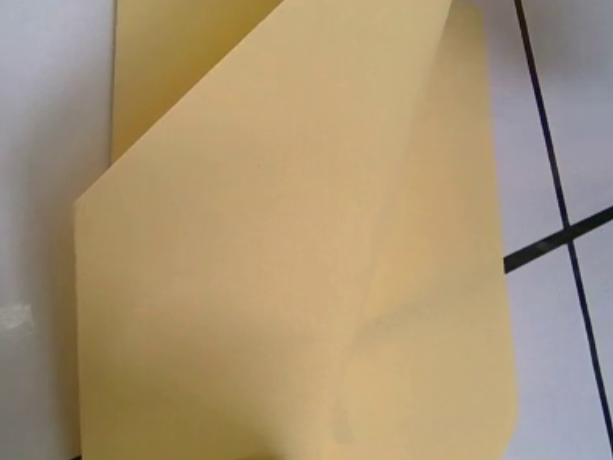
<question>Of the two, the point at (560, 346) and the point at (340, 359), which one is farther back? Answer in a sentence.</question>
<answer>Ranking the point at (560, 346) and the point at (340, 359) by depth, the farther comes out as the point at (560, 346).</answer>
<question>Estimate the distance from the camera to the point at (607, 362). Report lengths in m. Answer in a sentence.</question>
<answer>In this image, the depth of the point at (607, 362) is roughly 0.185 metres.</answer>
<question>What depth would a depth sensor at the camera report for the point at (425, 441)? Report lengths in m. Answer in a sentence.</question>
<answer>Along the camera's viewing axis, the point at (425, 441) is 0.125 metres out.</answer>
